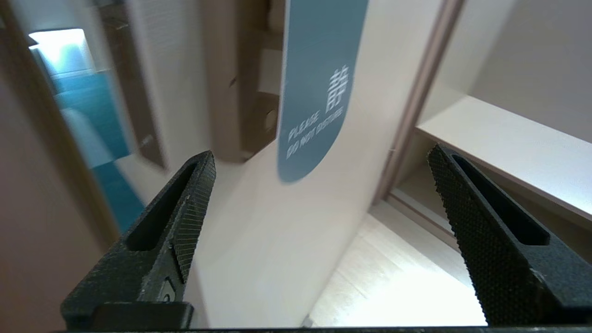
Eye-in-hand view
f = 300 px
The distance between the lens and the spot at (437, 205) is 125.4 cm.
